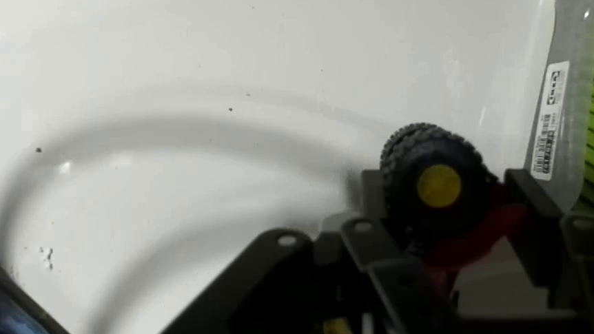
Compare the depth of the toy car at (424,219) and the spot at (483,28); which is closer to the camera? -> the toy car at (424,219)
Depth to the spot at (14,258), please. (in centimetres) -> 18.5 cm
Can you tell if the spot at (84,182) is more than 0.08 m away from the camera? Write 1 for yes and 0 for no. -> 1
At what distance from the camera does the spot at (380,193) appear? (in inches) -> 5.8 in
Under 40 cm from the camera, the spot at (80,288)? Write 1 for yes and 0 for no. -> 1
